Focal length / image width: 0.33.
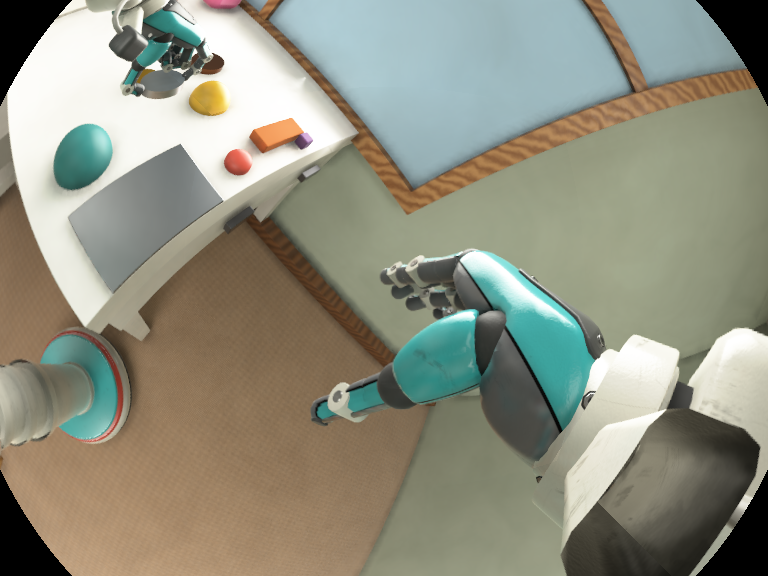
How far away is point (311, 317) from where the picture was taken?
4.161 feet

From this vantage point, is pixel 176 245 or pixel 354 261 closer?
pixel 176 245

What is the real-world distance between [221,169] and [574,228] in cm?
96.6

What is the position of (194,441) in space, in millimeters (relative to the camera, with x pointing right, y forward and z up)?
(-743, 680, -602)

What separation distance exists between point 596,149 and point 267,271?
54.65 inches

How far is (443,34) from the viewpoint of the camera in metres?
0.40

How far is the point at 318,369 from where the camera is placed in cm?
121.5

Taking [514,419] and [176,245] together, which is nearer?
[514,419]

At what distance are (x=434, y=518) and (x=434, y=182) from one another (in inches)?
66.71

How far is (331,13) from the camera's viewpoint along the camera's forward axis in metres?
0.42

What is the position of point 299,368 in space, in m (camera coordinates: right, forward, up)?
(-0.405, 1.140, -0.386)

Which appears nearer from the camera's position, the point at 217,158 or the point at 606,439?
the point at 606,439

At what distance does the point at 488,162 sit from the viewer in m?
0.58

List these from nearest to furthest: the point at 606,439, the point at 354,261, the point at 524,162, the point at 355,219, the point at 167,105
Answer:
the point at 606,439
the point at 167,105
the point at 524,162
the point at 355,219
the point at 354,261

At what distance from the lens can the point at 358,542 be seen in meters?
0.98

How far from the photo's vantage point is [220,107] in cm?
32.5

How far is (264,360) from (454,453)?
126.7cm

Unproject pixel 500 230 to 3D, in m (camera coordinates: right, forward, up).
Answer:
(0.400, 0.803, 0.198)

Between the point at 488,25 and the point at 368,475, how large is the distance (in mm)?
1969

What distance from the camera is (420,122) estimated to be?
1.974 feet

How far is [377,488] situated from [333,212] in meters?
1.56

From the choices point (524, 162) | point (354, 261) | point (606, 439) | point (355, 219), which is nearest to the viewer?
point (606, 439)

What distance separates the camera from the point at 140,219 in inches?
8.84
